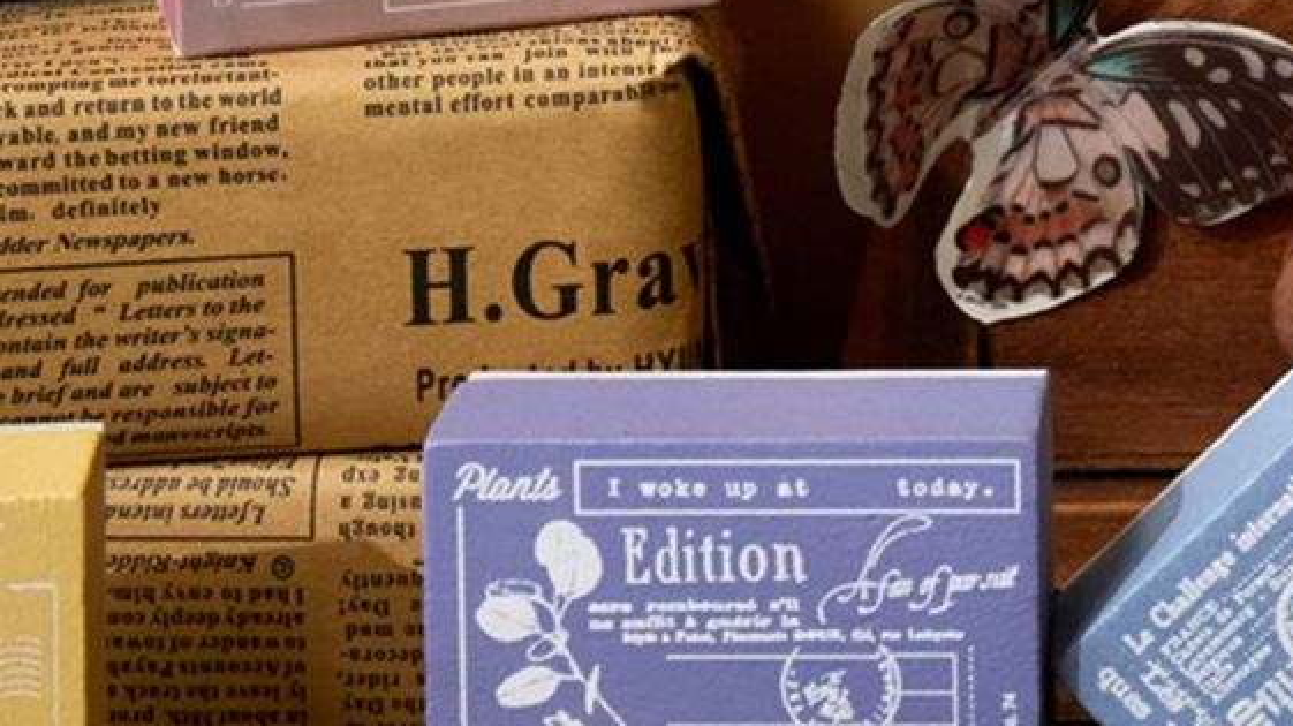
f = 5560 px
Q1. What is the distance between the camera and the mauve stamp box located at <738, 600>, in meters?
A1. Somewhere near 0.536 m.

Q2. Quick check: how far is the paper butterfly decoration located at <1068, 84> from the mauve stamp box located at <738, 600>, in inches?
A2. Approximately 3.8 in.

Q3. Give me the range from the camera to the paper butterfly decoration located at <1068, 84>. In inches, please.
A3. Roughly 24.0 in from the viewpoint.

